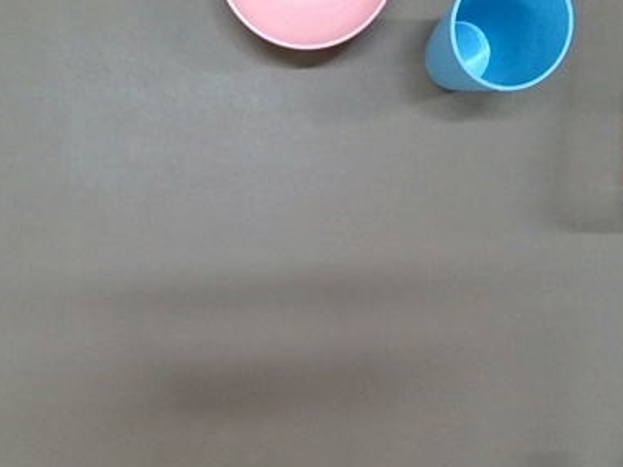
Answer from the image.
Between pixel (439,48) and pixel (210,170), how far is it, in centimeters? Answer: 20.3 cm
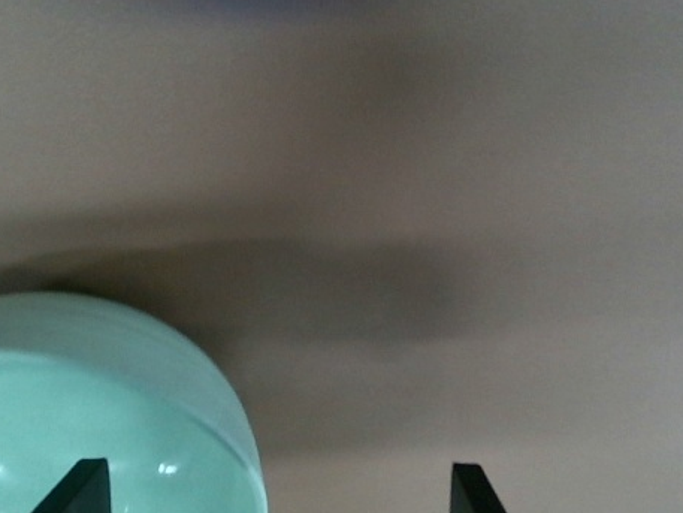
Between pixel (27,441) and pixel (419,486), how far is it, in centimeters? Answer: 16.6 cm
